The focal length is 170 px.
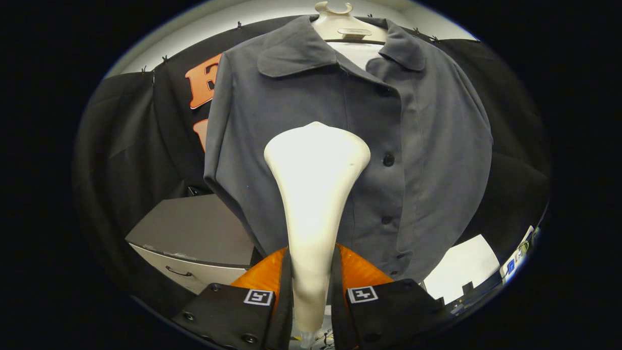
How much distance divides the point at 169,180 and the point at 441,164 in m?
1.243

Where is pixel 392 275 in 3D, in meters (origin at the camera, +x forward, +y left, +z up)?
(0.258, -0.175, -0.243)

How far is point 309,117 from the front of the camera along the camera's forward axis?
0.173 m

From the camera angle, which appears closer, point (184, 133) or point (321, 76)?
point (321, 76)

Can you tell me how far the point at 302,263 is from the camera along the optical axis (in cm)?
10.8

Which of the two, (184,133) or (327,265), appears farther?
(184,133)

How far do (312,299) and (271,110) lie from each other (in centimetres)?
22.3

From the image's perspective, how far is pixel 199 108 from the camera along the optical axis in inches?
27.27

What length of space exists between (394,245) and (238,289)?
255 millimetres

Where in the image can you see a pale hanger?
(343, 22)

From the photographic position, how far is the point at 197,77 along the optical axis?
59.2 cm

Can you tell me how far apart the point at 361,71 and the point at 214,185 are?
21.7 cm

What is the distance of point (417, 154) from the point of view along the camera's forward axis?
0.182m

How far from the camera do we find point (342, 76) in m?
0.148

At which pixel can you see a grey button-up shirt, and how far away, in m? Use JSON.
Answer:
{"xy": [428, 143], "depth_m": 0.177}

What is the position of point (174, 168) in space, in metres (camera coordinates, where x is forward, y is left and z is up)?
(0.830, 0.909, 0.057)

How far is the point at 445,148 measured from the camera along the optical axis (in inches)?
6.98

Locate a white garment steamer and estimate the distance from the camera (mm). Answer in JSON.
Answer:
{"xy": [314, 193], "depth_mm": 122}

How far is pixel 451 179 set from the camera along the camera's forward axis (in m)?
0.190

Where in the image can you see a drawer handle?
(179, 272)

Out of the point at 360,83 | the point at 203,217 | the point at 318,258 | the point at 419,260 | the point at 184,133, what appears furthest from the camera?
the point at 184,133
